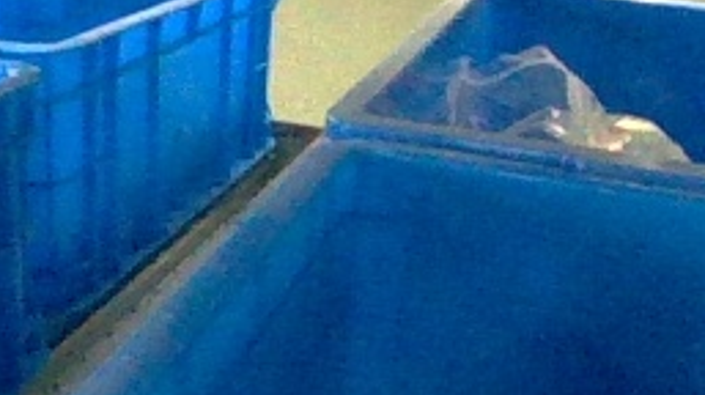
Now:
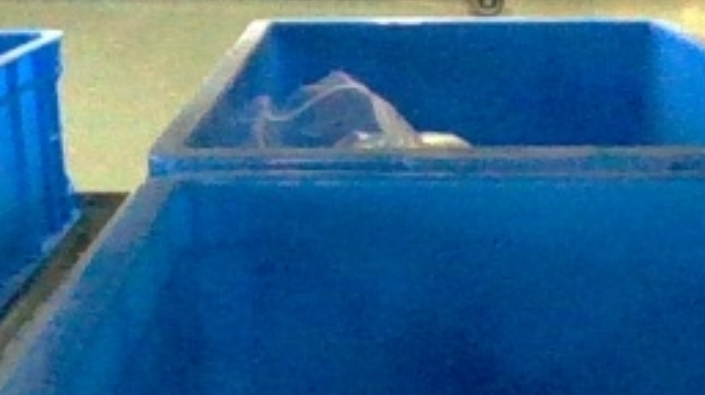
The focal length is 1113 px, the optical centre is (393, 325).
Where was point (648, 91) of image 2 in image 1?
out of view
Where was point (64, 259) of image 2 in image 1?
[250, 186]
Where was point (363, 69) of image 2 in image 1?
[572, 42]
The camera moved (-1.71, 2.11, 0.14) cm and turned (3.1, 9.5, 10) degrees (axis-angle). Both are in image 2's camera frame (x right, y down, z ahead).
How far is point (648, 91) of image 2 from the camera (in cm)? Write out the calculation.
Same point in image 1: out of view, so can't triangulate
Estimated depth ≈ 91.2 cm
